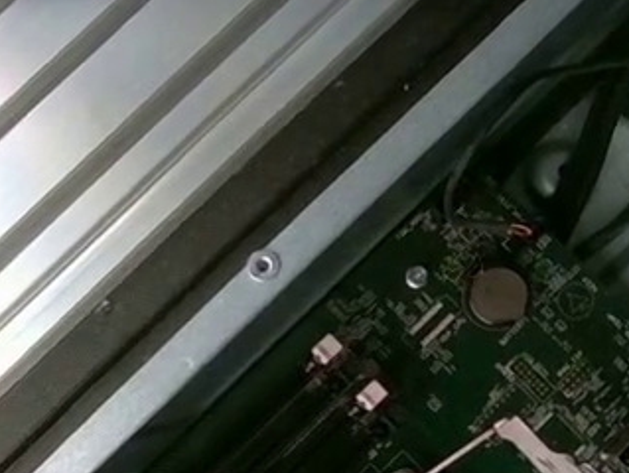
Query: When you look at this photo, can you tell me which of the two, point x=123, y=424 or point x=628, y=347, is positioned farther away from the camera that took it?
Result: point x=628, y=347
Query: Next, the distance between point x=628, y=347 and point x=454, y=38.
Result: 6.8 inches
Query: Is it point x=454, y=38 or point x=549, y=387 that's closer to the camera?
Result: point x=454, y=38
Query: How far does the camera sit from point x=553, y=79?
Result: 11.3 inches
